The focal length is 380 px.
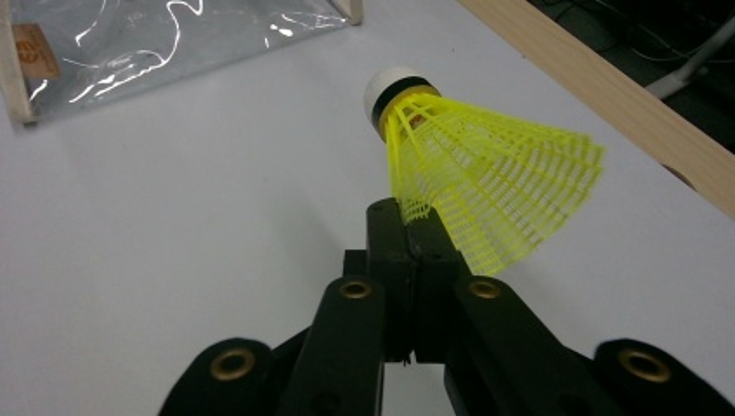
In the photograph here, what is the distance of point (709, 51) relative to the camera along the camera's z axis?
1.17 metres

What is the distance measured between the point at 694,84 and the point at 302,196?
5.398 ft

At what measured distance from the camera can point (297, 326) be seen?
0.19 m

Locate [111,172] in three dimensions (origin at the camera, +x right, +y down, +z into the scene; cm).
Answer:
(-15.2, -2.1, 22.3)

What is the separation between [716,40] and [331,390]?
1.62m

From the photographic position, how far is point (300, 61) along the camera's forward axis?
0.28 m

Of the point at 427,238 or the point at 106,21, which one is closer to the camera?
the point at 427,238

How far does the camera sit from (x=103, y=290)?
7.42 inches

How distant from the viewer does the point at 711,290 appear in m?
0.22

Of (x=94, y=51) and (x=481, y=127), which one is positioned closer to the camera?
(x=481, y=127)

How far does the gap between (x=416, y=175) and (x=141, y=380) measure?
0.519 feet

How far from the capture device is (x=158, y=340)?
0.18 metres

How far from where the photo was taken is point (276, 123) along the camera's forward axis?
252 mm

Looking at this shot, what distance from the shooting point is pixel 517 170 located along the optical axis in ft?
0.37

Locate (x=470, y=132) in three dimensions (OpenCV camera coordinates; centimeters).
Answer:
(3.0, -2.2, 11.0)

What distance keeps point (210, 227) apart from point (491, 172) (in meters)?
0.16

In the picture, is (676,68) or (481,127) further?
(676,68)

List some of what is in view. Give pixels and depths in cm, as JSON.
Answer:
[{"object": "shuttlecock", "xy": [472, 170], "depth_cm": 11.5}]
